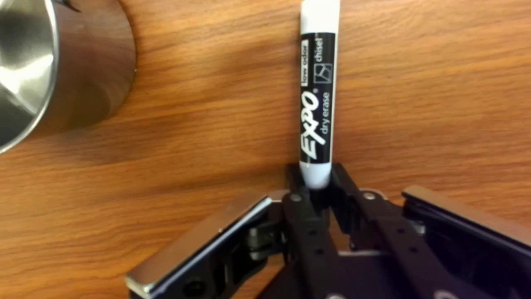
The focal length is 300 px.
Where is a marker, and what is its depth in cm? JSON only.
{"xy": [317, 99], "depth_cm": 14.0}
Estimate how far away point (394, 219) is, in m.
0.103
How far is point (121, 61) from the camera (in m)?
0.155
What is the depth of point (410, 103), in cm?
16.4
